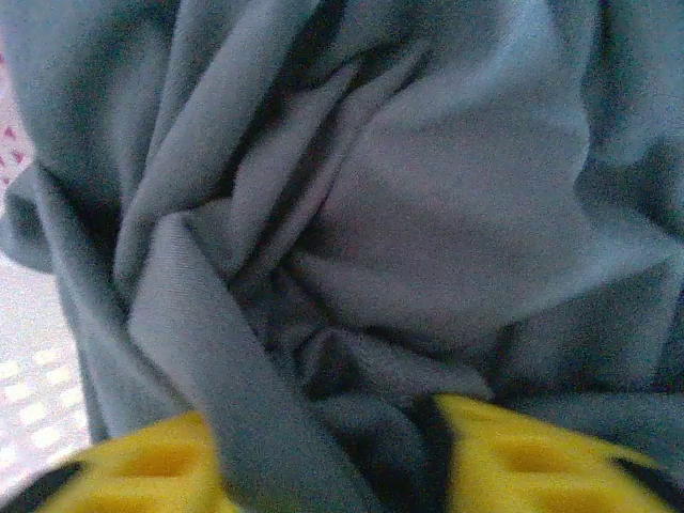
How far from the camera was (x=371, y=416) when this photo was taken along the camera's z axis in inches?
3.17

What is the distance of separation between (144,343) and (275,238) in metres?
0.03

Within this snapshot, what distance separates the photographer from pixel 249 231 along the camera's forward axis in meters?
0.08

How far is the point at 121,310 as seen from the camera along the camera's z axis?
8.7 centimetres

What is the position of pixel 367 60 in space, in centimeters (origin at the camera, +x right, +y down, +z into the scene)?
(0.6, -3.9, 8.3)

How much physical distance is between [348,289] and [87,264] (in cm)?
5.6

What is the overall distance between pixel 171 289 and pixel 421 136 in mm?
54

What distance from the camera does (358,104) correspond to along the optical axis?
0.268ft

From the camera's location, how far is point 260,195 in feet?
0.27

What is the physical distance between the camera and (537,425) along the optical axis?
0.07 m

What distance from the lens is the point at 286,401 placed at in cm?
7.1

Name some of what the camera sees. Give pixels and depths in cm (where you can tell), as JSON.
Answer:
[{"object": "wrinkled slate-grey cotton t-shirt", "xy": [428, 214], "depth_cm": 8.3}, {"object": "white plastic mesh basket", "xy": [27, 406]}]

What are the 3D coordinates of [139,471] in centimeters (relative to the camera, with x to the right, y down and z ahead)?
(-3.2, 3.5, 6.8)

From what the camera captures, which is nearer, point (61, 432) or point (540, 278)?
point (540, 278)

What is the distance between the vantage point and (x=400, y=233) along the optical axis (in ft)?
0.28

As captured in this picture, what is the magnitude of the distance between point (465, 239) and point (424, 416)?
0.04 meters

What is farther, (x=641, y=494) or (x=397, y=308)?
(x=397, y=308)

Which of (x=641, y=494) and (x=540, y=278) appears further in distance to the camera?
(x=540, y=278)
